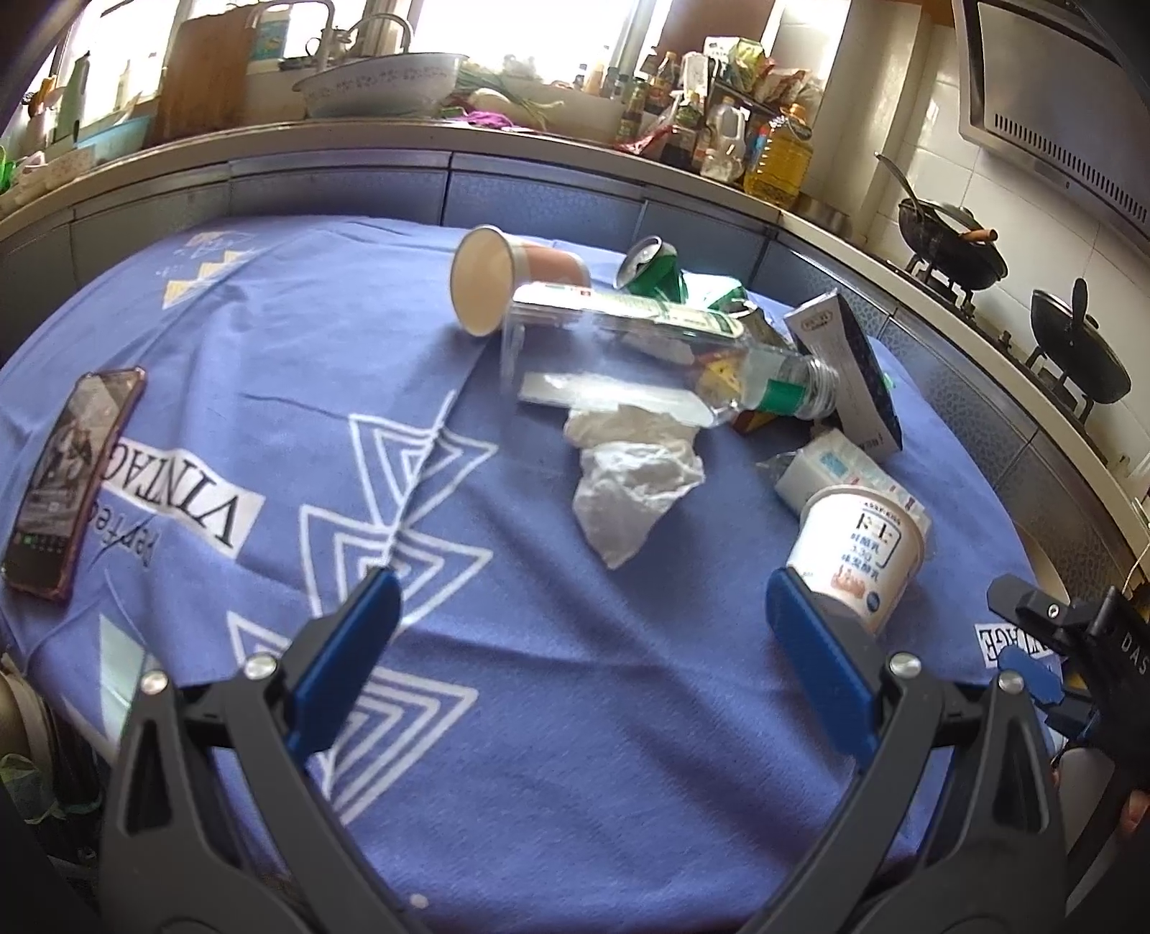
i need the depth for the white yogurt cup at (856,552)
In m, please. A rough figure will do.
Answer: around 0.15 m
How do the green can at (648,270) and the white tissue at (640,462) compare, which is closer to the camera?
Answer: the white tissue
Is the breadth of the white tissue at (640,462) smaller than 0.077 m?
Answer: yes
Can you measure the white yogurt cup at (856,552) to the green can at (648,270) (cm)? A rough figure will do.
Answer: around 25 cm
